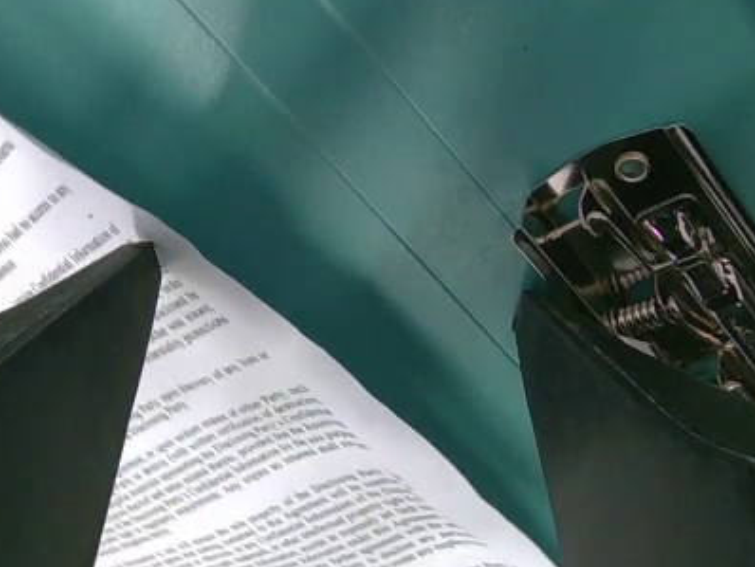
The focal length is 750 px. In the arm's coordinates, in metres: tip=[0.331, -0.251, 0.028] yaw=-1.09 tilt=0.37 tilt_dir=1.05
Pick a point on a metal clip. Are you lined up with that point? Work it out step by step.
Metal clip: at (636, 222)
Going straight down, the gripper lands at: (337, 274)
Error right in the image ≈ 0.056 m
Error up in the image ≈ 0.024 m
Image right, in the arm's axes = (cos(yaw), sin(yaw)) = (cos(-1.09), sin(-1.09)) = (0.462, -0.887)
Image up, in the arm's axes = (-sin(yaw), cos(yaw)) = (0.887, 0.462)
Move = error right * image right + error up * image up = 0.056 * (0.462, -0.887) + 0.024 * (0.887, 0.462) = (0.047, -0.039) m
Target = tip + move = (0.331, -0.251) + (0.047, -0.039) = (0.378, -0.290) m
Length of the move = sqrt(0.047^2 + (-0.039)^2) = 0.061 m
Lined up (within 0.02 m)? 0.061 >= 0.02, so no
